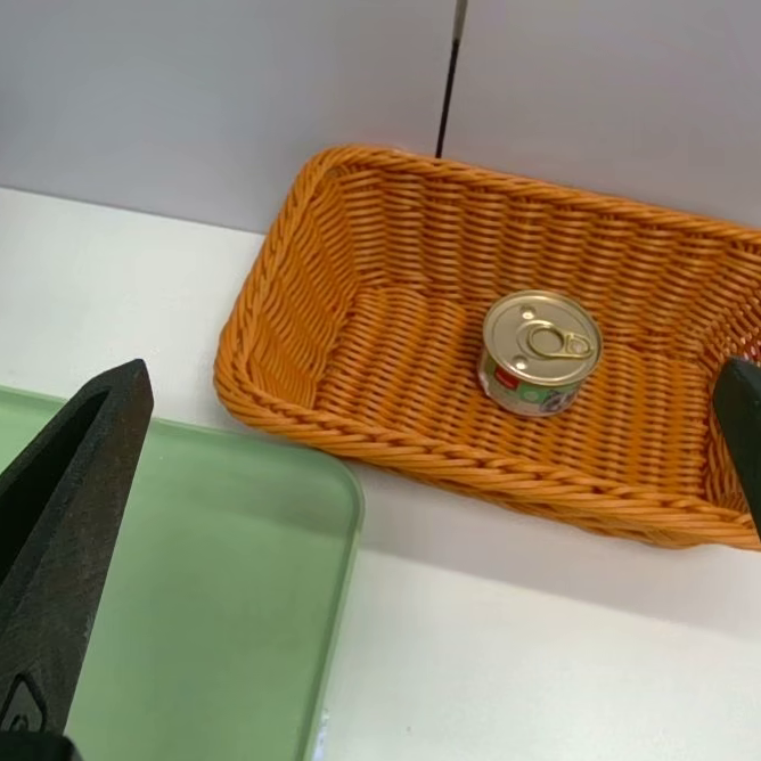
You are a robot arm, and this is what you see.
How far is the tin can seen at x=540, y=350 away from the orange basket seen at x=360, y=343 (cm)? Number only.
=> 10.8
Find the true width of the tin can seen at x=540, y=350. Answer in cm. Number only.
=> 6.5
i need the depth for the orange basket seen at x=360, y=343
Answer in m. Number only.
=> 0.450
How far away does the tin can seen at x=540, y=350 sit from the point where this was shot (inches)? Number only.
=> 16.1
